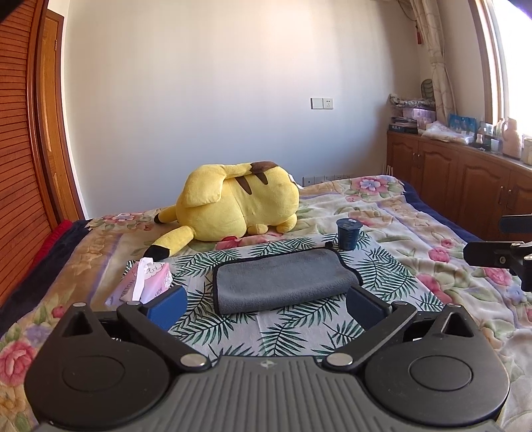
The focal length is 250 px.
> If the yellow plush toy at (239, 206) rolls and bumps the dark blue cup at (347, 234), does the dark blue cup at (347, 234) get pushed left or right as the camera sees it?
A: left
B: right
B
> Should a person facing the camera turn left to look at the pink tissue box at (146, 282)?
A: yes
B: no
B
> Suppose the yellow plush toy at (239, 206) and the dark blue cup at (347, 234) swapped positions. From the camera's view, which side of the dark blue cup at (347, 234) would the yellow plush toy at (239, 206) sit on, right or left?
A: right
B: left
A
